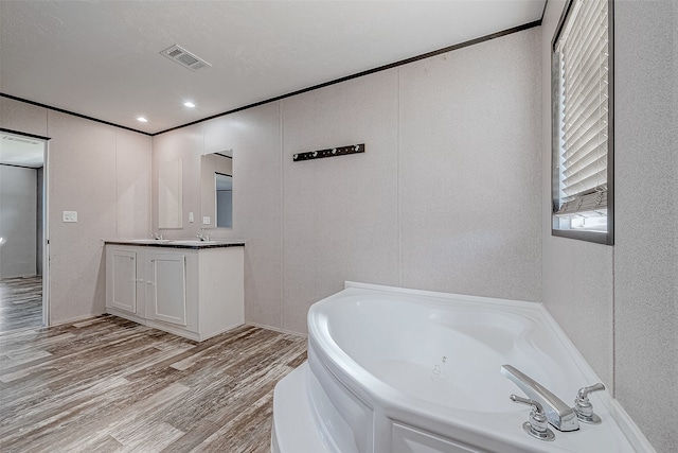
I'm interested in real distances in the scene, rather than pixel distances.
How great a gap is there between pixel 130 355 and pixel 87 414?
0.80 metres

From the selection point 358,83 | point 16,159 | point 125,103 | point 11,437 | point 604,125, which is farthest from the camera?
point 16,159

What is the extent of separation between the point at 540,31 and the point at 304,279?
2.56m

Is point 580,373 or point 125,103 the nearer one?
point 580,373

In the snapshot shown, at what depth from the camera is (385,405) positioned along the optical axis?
2.66 ft

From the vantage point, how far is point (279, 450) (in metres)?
1.09

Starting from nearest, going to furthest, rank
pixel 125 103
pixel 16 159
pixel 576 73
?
pixel 576 73
pixel 125 103
pixel 16 159

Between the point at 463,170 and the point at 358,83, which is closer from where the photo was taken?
the point at 463,170

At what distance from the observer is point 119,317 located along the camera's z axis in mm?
3402

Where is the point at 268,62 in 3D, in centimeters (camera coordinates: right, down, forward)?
(-57, -133, 229)

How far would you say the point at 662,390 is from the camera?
0.58 meters

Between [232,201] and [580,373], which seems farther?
[232,201]

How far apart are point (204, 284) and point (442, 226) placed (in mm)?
2211

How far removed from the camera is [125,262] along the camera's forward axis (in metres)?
3.31

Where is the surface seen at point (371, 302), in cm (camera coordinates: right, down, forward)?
(23, 55, 205)

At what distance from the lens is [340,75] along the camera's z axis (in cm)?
250

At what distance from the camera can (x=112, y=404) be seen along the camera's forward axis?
1.71m

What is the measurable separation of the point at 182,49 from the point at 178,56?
0.12m

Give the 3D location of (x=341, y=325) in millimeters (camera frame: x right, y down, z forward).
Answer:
(17, 619, 1780)

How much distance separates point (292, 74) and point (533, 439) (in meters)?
2.72

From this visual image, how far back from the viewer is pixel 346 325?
6.02 ft

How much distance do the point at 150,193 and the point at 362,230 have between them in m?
3.36

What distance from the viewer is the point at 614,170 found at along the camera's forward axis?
815mm
